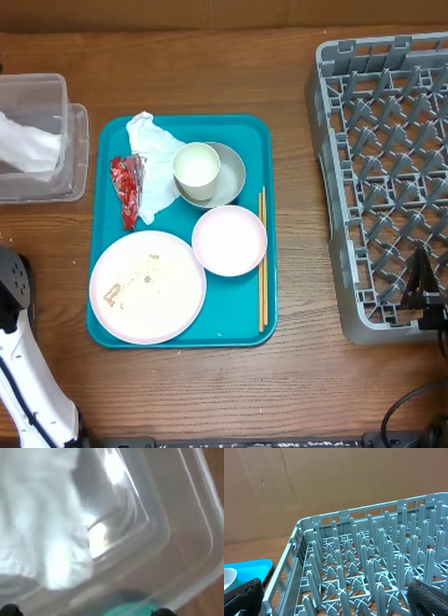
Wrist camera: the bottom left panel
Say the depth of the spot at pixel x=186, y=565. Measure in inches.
The spot at pixel x=186, y=565 sits about 13.9 inches away.
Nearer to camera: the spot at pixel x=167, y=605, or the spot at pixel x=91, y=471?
Pretty sure it's the spot at pixel x=91, y=471.
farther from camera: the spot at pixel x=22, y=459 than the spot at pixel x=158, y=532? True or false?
False.
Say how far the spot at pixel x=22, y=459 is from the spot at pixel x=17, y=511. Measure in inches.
I'd say 1.6 inches.
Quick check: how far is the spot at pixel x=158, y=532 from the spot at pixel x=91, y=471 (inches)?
Roughly 3.3 inches.
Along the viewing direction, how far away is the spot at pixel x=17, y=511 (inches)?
Maybe 10.2 inches.
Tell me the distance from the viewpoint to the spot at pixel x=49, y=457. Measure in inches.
The spot at pixel x=49, y=457 sits about 9.3 inches away.
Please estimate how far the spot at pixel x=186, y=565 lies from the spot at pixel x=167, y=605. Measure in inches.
Roughly 1.7 inches in a straight line.
